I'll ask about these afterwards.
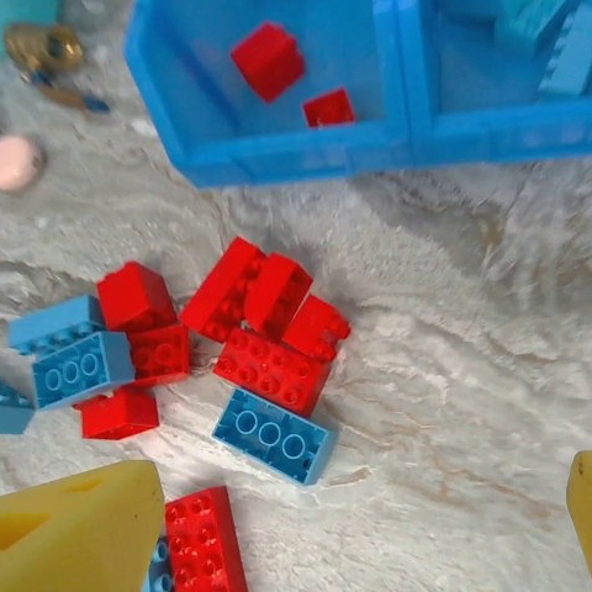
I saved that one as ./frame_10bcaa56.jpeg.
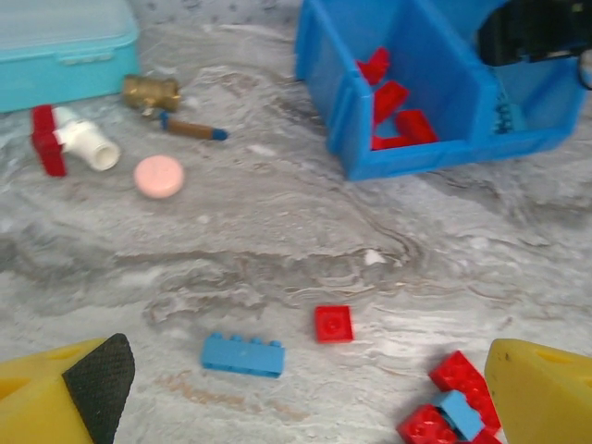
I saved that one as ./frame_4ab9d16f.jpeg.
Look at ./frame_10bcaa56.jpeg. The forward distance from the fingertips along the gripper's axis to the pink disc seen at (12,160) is 33.7 cm.
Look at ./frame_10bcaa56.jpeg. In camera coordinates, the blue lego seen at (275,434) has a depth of 27.8 cm.
